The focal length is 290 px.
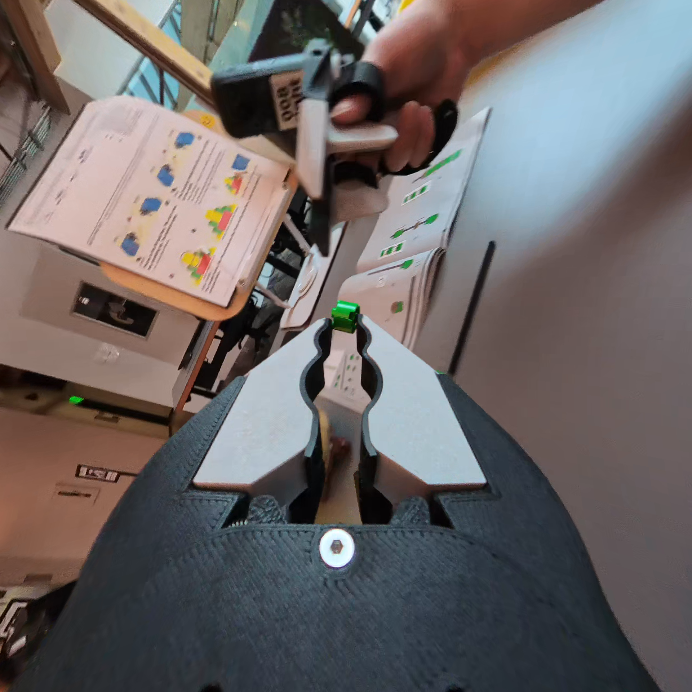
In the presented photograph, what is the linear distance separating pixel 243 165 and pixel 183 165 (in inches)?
3.88

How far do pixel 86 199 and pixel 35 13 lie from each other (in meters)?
4.057

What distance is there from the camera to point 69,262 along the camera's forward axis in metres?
3.292

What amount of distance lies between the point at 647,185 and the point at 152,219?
0.600 meters

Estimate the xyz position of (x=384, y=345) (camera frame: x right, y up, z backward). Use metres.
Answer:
(0.015, 0.000, -0.110)

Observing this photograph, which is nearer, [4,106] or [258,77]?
[258,77]

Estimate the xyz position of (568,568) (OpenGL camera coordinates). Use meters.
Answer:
(0.039, -0.039, -0.051)

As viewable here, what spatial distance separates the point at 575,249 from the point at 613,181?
52mm

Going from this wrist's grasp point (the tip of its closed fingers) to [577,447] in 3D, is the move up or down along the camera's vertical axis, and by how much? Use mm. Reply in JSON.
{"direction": "down", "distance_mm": 70}

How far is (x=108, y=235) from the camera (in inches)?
18.27

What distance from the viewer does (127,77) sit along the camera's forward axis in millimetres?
3285

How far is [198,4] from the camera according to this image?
3.831m

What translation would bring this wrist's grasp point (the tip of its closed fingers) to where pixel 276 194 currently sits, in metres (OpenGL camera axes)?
(-0.124, 0.257, -0.368)

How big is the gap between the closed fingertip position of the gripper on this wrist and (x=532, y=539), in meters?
0.116

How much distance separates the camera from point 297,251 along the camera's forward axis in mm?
2194

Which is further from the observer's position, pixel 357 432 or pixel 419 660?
pixel 357 432

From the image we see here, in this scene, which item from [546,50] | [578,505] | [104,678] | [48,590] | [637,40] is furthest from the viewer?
[48,590]

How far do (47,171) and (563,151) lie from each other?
0.790m

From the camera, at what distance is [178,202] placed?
0.491 meters

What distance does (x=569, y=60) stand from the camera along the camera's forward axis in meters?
0.275

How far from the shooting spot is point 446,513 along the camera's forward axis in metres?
0.059

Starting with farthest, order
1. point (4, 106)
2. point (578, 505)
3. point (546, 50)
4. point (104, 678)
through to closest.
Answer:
point (4, 106)
point (546, 50)
point (578, 505)
point (104, 678)

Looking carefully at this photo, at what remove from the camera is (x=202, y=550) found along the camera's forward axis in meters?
0.050

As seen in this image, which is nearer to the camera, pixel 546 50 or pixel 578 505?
pixel 578 505

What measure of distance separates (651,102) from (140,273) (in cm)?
60.9

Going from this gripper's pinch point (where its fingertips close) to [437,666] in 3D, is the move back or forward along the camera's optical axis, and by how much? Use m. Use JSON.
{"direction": "back", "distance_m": 0.114}

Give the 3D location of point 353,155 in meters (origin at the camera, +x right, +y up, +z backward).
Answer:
(0.006, 0.153, -0.233)
